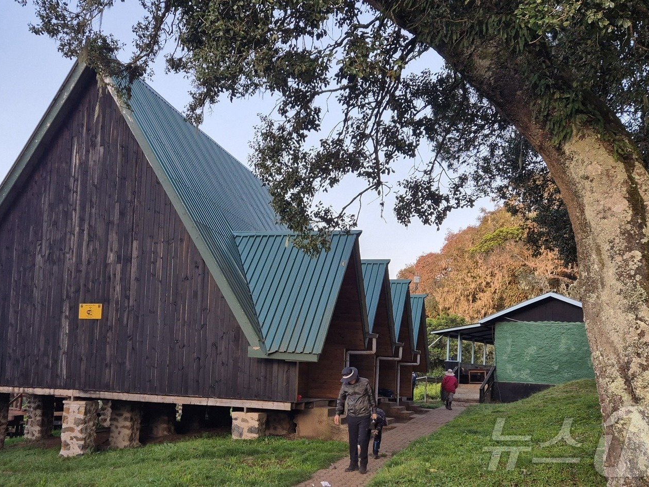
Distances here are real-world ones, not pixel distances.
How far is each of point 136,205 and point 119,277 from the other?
166 centimetres

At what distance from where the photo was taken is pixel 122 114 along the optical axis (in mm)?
14060

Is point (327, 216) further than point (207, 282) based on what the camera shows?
No

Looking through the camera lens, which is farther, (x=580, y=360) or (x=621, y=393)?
(x=580, y=360)

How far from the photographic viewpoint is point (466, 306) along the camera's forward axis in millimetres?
42518

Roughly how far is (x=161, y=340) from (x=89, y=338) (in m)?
1.87

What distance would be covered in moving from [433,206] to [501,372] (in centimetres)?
1330

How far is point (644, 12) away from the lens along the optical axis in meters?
6.89

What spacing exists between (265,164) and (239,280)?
4.26 metres

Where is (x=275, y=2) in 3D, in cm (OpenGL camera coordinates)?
(-61, 305, -784)

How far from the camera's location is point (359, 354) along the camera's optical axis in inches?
635

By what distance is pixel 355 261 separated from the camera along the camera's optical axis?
1392cm

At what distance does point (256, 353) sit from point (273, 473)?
3530mm

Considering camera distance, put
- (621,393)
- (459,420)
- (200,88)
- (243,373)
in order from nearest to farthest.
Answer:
(621,393)
(200,88)
(243,373)
(459,420)

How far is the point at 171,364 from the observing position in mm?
13109

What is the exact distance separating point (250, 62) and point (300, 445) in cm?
686

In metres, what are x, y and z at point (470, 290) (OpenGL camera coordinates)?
(10.09, -3.26, -42.64)

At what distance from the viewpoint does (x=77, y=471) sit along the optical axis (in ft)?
34.5

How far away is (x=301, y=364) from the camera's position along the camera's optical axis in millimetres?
13135

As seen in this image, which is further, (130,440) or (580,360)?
(580,360)

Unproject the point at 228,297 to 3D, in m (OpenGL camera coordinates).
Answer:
(-1.93, -1.08, -12.48)

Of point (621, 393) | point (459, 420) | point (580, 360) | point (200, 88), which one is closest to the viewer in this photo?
point (621, 393)

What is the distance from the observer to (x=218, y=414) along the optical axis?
16763 mm
